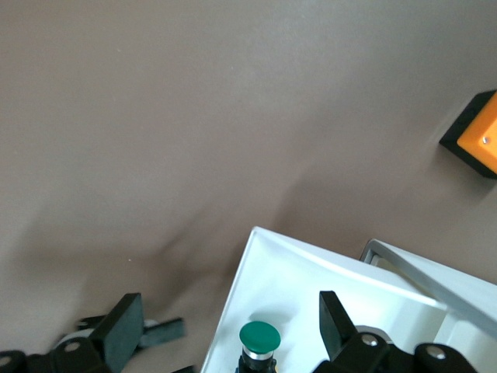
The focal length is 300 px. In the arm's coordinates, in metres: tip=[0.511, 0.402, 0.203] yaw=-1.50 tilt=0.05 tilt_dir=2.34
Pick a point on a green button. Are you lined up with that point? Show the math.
Green button: at (259, 336)
Going straight down, the gripper lands at: (246, 212)
Gap right in the picture ≈ 0.015 m
Gap up in the picture ≈ -0.090 m
Picture right, in the arm's axes = (cos(yaw), sin(yaw)) = (cos(-1.50), sin(-1.50)) = (0.071, -0.997)
Picture up, in the arm's axes = (-sin(yaw), cos(yaw)) = (0.997, 0.071)
Move = gap right · picture right + gap up · picture up = 0.015 · (0.071, -0.997) + (-0.090) · (0.997, 0.071) = (-0.089, -0.021) m
Goal = tip + move = (0.511, 0.402) + (-0.089, -0.021) = (0.422, 0.381) m
Distance to move = √((-0.089)² + (-0.021)²) = 0.091 m
Lined up (within 0.02 m)? 0.091 ≥ 0.02, so no
